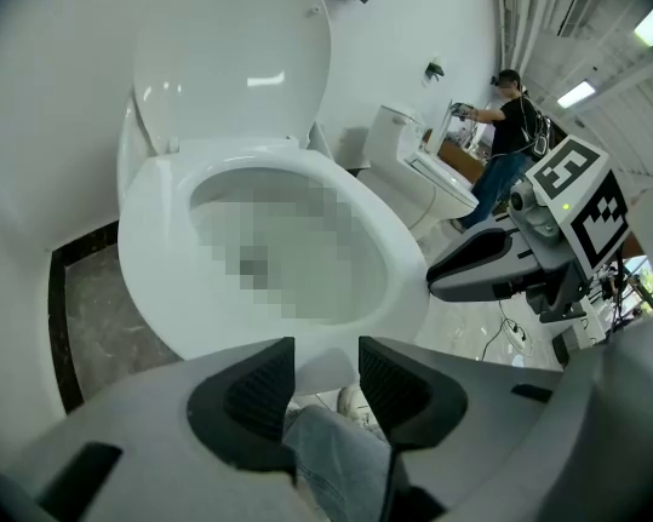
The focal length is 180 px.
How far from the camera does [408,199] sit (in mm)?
994

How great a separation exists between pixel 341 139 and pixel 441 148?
1569 millimetres

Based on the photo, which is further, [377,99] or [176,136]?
[377,99]

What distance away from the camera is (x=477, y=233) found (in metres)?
0.168

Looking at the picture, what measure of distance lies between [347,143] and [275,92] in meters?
0.938

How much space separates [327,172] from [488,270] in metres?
0.261

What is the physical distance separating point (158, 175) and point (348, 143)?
3.970ft

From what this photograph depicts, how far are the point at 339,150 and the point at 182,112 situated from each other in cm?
105.3

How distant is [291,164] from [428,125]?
2272 millimetres

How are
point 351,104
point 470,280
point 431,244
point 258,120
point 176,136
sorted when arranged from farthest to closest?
point 431,244 → point 351,104 → point 258,120 → point 176,136 → point 470,280

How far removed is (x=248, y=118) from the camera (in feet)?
0.938

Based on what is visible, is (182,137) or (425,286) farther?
(182,137)

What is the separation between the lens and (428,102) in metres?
1.269

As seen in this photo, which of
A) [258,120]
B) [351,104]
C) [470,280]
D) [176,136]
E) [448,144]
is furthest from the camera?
[448,144]

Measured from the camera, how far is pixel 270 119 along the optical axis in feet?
1.024

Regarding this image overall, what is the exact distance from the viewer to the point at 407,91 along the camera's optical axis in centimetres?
99.1

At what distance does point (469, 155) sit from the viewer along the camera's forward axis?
5.201ft

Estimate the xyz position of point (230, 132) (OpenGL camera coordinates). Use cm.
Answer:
(-18.5, 24.6, -28.2)

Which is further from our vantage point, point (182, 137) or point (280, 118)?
point (280, 118)

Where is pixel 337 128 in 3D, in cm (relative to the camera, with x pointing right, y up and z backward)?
(6.6, 76.7, -91.7)

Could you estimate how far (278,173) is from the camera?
0.312 m

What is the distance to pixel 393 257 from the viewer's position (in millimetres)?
185

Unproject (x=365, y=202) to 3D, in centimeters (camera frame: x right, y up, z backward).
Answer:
(5.2, 7.8, -23.6)
